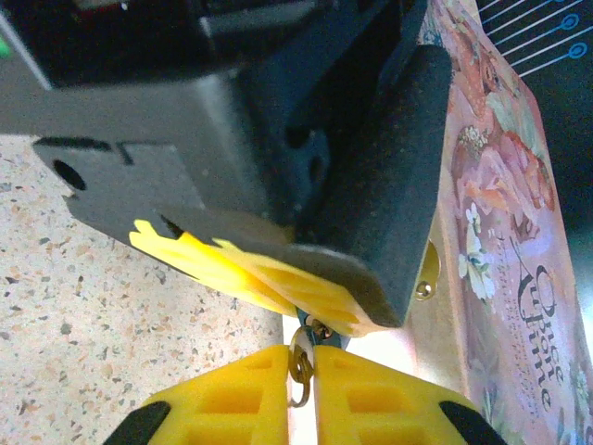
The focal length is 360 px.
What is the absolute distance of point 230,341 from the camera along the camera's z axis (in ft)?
0.527

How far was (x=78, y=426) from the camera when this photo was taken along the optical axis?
119 millimetres

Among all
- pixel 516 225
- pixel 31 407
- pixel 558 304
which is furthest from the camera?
pixel 558 304

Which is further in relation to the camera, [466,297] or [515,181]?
[515,181]

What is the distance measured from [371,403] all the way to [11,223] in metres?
0.123

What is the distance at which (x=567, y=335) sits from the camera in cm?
20.1

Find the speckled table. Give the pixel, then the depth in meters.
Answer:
(93,306), 0.129 meters

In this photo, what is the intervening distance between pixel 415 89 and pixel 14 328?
134 millimetres

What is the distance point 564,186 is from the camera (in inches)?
17.90

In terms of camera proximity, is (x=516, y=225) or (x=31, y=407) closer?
(x=31, y=407)

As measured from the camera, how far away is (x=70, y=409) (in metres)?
0.119

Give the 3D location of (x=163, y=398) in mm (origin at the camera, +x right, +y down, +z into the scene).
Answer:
(-24, 31, 65)

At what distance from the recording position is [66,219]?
128 millimetres

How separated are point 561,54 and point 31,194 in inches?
22.26

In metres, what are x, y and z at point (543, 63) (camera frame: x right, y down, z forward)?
(0.314, -0.208, 0.458)

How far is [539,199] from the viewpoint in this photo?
0.681ft

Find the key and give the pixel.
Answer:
(299,363)

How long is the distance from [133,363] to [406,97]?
13.0 cm

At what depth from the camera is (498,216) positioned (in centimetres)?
16.4
